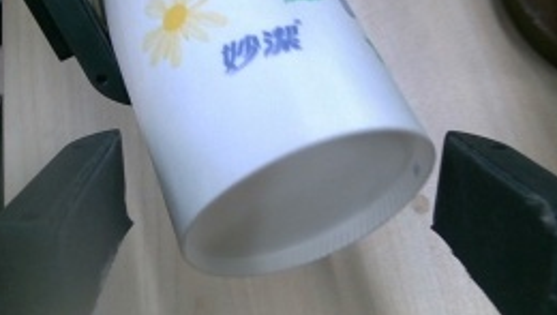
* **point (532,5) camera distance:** 16.8 centimeters
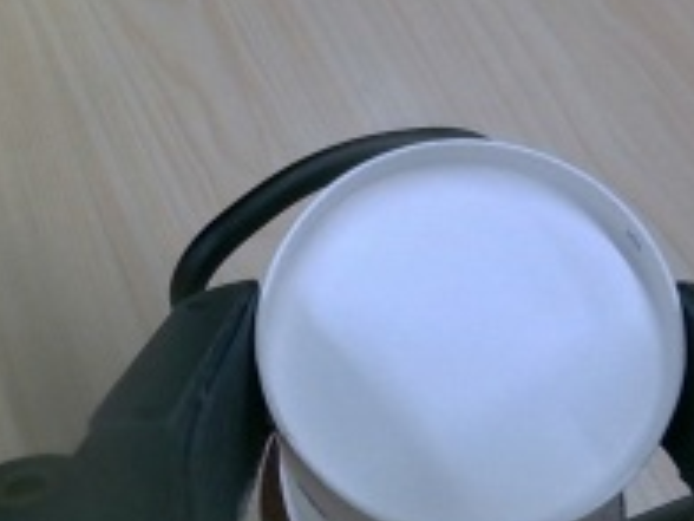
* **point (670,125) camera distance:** 27.9 centimeters
